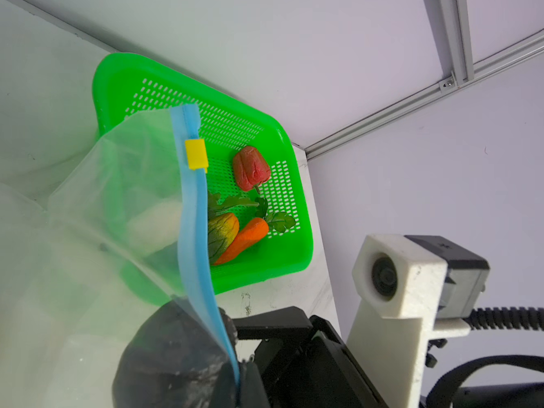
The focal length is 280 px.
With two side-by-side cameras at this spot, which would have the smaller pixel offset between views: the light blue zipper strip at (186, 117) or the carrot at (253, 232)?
the carrot
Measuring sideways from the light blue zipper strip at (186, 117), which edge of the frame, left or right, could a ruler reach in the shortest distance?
left
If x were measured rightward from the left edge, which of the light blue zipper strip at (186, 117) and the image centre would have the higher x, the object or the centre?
the centre
